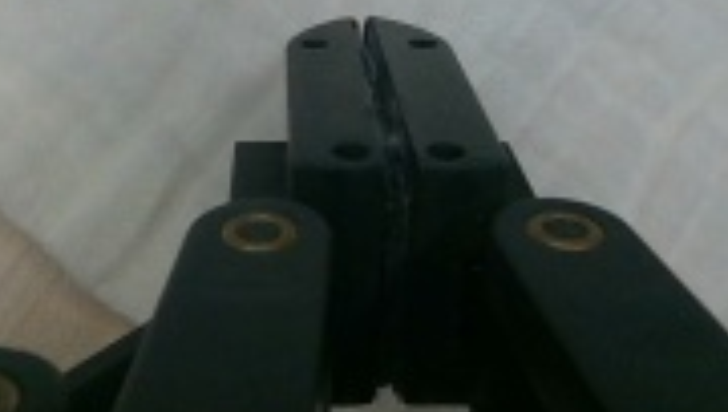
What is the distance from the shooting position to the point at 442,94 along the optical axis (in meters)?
0.089

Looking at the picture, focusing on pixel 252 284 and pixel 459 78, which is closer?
pixel 252 284

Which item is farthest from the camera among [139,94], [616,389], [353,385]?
[139,94]

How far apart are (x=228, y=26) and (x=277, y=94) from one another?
0.011 m

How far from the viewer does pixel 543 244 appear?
73 millimetres

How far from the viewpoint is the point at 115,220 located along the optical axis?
109 mm

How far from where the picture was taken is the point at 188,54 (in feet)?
0.370

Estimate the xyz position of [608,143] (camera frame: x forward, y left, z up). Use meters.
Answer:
(0.119, -0.032, 0.009)

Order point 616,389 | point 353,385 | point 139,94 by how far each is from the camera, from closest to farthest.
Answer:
point 616,389, point 353,385, point 139,94

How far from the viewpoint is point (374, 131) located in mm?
83

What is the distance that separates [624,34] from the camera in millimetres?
121

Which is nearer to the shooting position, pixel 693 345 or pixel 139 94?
pixel 693 345

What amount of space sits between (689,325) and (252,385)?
0.031 m

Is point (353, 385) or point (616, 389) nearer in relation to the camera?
point (616, 389)

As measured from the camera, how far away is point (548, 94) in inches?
4.67

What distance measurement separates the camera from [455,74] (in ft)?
0.305

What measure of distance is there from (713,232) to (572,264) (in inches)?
2.23

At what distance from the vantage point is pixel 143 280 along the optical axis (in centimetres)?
10.8

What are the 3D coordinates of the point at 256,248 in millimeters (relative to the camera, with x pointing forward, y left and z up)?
(72, 9, -3)

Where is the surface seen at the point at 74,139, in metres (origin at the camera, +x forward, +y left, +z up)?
(0.109, 0.037, 0.009)

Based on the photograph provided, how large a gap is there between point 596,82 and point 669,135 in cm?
1.2

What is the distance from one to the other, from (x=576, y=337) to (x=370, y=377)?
0.025 m
